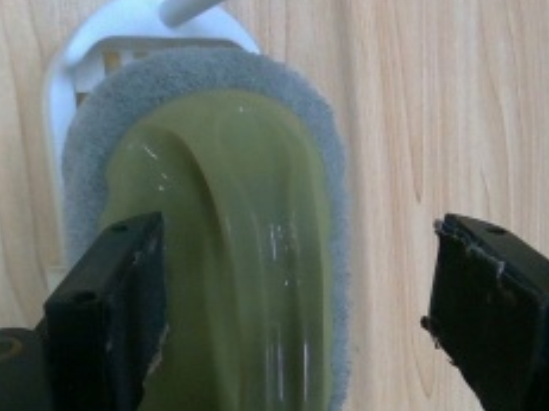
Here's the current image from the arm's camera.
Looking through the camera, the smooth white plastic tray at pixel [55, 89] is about 5.3 inches away.
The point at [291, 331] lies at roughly 3.6 inches from the camera.
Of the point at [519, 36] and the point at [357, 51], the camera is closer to the point at [357, 51].
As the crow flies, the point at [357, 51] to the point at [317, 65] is 0.9 inches.
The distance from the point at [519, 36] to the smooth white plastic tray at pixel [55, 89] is 9.2 inches.
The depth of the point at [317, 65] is 8.0 inches.
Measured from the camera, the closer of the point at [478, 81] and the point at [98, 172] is the point at [98, 172].
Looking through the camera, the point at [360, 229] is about 8.8 inches away.
